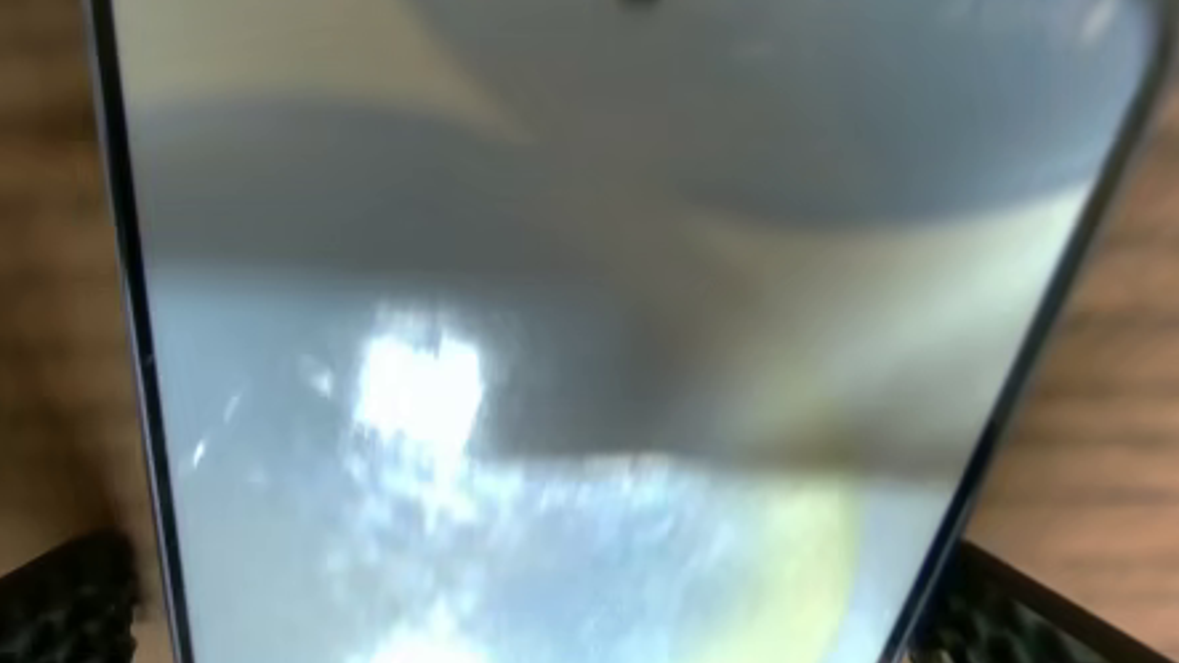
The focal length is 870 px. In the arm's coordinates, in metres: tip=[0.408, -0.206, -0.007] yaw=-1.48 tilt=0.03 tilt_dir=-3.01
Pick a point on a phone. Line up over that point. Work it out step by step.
Phone: pixel (613, 174)
Where the gripper would land: (491, 587)
Gap right in the image: about 0.010 m
Gap up in the image: about 0.050 m
Image right, in the arm's axes = (cos(yaw), sin(yaw)) = (cos(-1.48), sin(-1.48)) = (0.091, -0.996)
Image up, in the arm's axes = (-sin(yaw), cos(yaw)) = (0.996, 0.091)
Move = gap right * image right + gap up * image up = 0.010 * (0.091, -0.996) + 0.050 * (0.996, 0.091) = (0.051, -0.005) m
Goal = tip + move = (0.408, -0.206) + (0.051, -0.005) = (0.459, -0.211) m
Length of the move = sqrt(0.051^2 + (-0.005)^2) = 0.051 m
Already lined up (within 0.02 m)? 0.051 >= 0.02, so no
